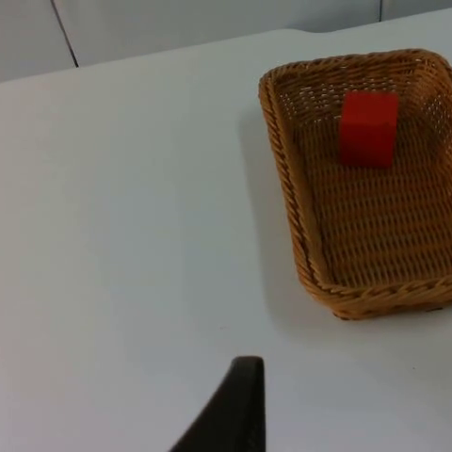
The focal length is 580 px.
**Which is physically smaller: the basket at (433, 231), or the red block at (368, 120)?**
The red block.

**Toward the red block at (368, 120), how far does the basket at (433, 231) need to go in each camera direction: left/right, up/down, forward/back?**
5.3 cm to the left; 9.9 cm up; 1.7 cm forward.

